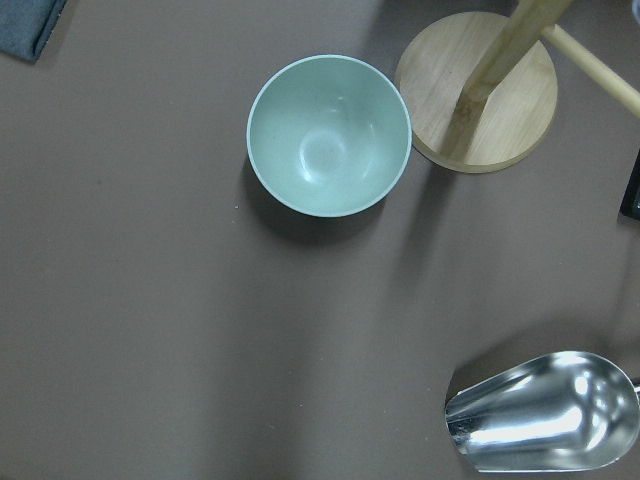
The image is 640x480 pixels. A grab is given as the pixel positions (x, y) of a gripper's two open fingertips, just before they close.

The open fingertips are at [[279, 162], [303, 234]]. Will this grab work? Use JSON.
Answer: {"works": false, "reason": "slips"}

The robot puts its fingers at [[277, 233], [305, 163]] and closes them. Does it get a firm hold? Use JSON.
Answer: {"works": true}

